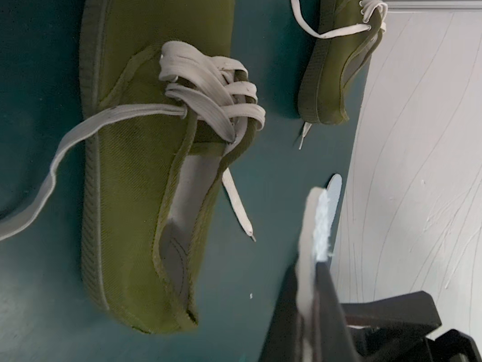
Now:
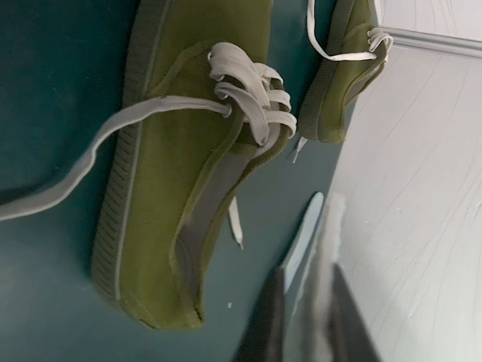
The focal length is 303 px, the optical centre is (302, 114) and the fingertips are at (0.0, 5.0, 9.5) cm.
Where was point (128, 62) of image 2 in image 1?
[80, 77]
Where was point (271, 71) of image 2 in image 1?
[232, 62]
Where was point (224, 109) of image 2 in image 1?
[179, 111]
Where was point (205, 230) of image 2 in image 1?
[191, 232]
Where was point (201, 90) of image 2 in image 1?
[158, 94]
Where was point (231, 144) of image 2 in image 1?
[190, 146]
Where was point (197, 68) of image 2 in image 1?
[151, 71]
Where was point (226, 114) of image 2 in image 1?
[183, 115]
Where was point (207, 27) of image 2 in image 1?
[159, 27]
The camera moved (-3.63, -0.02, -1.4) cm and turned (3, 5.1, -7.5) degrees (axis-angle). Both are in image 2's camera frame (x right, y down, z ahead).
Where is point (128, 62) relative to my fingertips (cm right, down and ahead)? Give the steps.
Same point in image 1: (80, 77)
Lens distortion: small
With the camera's turn undone = (80, 77) rotated by (-3, -5.1, 7.5) degrees = (44, 59)
Shift in x = 44 - 128 = -84 px
Pixels from centre = 44 - 302 = -258 px
Depth = (focal length × move right - pixels from centre × move ahead) / shift = (303 × (-3.63) - (-258) × (-1.4)) / (-84) = (-1099.89 - 361.2) / (-84) = -1461.09 / (-84) = 17.4 cm
Right of the camera ≈ -10.0 cm
Down from the camera ≈ -2.8 cm
Offset = (right, down, depth) - fingertips = (-10.0, -2.8, 17.4) - (0.0, 5.0, 9.5) = (-10.0, -7.8, 7.9) cm
Between the fingers? no
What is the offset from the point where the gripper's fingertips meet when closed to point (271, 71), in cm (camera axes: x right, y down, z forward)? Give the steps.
Same point in image 1: (232, 62)
Lens distortion: small
With the camera's turn undone = (232, 62) rotated by (-3, -5.1, 7.5) degrees = (210, 67)
Shift in x = 210 - 271 = -61 px
Pixels from centre = 210 - 302 = -92 px
Depth = (focal length × move right - pixels from centre × move ahead) / shift = (303 × (-3.63) - (-92) × (-1.4)) / (-61) = (-1099.89 - 128.8) / (-61) = -1228.69 / (-61) = 20.1 cm
Right of the camera ≈ -2.1 cm
Down from the camera ≈ -2.7 cm
Offset = (right, down, depth) - fingertips = (-2.1, -2.7, 20.1) - (0.0, 5.0, 9.5) = (-2.1, -7.7, 10.6) cm
Between the fingers? no
